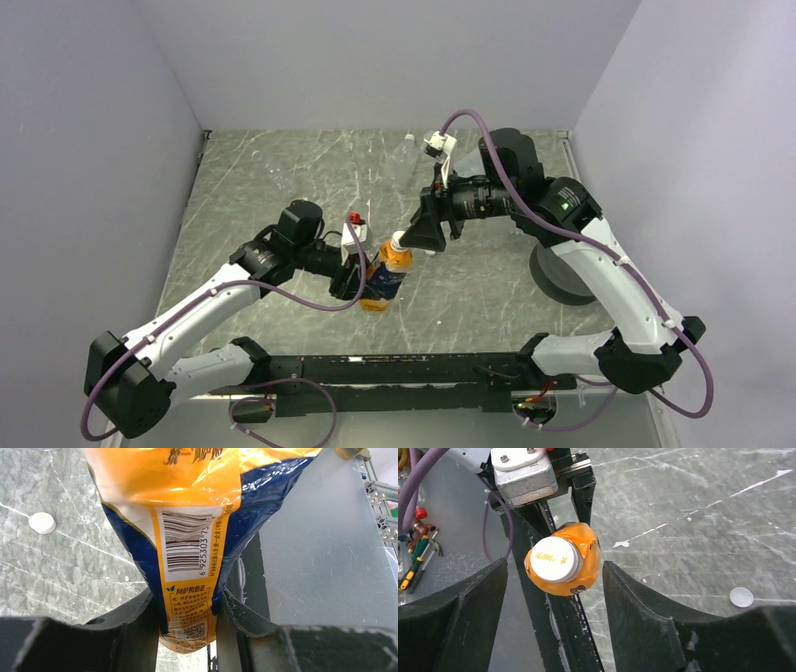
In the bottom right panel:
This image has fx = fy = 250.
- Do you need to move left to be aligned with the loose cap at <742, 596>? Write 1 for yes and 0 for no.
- 0
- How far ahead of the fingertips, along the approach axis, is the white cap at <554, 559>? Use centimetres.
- 1.1 cm
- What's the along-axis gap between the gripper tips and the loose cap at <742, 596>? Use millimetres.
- 96 mm
